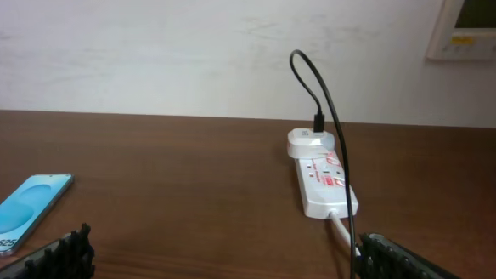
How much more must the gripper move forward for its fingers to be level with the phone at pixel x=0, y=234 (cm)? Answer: 17.2cm
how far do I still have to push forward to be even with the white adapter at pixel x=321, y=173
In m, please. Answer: 0.267m
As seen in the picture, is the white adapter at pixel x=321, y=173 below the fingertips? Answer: no
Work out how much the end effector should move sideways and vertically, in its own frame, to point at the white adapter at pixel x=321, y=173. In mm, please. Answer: 134mm to the right, 125mm down
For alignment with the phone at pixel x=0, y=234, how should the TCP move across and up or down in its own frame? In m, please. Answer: 0.262m to the left, 0.154m down
